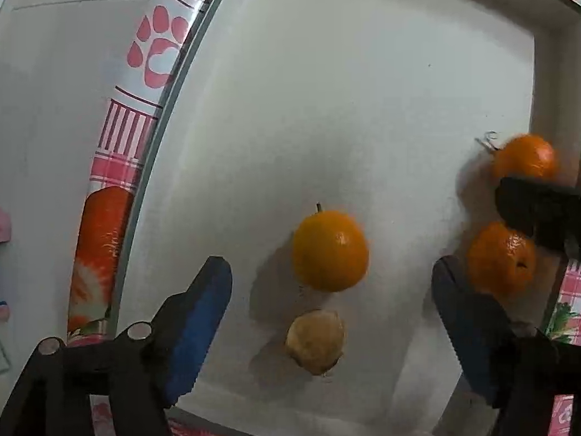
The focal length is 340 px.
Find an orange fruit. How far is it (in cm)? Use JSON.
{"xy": [331, 255], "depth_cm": 13.5}
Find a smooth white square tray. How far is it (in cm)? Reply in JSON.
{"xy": [362, 44], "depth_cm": 17.8}
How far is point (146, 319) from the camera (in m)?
0.159
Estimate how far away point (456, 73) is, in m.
0.179
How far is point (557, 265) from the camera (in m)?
0.143
